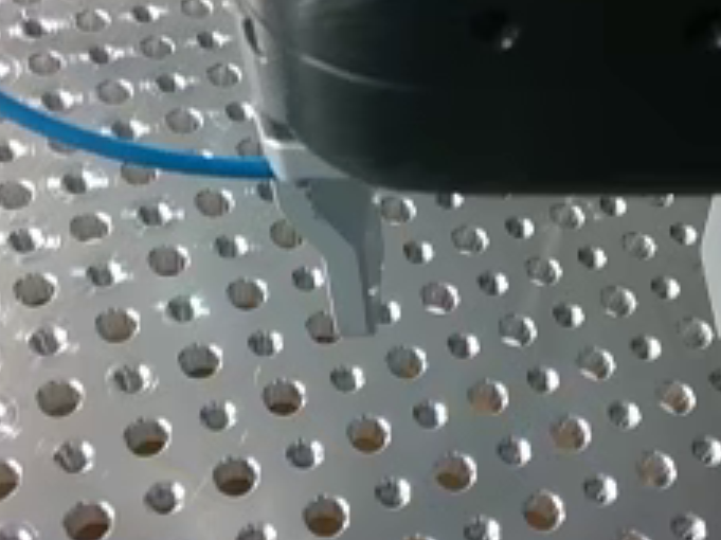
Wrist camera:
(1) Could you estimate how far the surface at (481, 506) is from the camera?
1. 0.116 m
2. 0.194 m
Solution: 2
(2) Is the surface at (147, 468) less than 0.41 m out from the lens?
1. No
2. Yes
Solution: 2
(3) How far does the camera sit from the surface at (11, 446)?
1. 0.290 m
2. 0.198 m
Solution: 2
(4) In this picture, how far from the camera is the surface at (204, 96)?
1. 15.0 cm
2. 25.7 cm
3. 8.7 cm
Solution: 2
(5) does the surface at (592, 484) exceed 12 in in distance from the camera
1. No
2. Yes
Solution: 1
